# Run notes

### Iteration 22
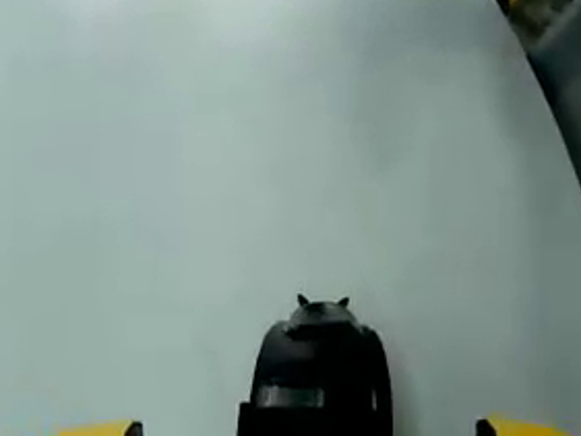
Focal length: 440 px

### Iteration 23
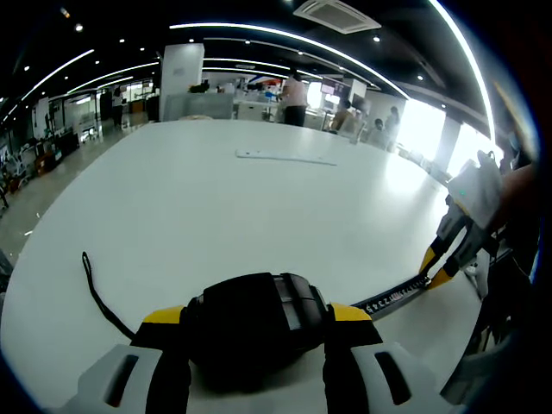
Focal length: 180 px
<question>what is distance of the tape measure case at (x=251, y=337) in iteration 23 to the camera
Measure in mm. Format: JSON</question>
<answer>{"result_mm": 62}</answer>
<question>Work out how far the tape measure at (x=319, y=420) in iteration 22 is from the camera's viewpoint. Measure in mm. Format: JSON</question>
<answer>{"result_mm": 114}</answer>
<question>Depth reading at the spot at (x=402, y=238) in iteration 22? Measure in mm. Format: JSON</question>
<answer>{"result_mm": 238}</answer>
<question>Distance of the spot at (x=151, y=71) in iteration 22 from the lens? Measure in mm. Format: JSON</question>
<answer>{"result_mm": 326}</answer>
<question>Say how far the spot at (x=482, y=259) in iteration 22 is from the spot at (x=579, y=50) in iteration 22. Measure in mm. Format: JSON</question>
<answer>{"result_mm": 222}</answer>
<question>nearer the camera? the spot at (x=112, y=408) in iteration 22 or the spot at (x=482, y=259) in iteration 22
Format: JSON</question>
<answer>{"result": "spot at (x=112, y=408) in iteration 22"}</answer>
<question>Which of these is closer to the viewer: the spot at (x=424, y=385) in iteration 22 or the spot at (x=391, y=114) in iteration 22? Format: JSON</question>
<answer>{"result": "spot at (x=424, y=385) in iteration 22"}</answer>
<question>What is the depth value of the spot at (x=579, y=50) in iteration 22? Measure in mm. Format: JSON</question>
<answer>{"result_mm": 289}</answer>
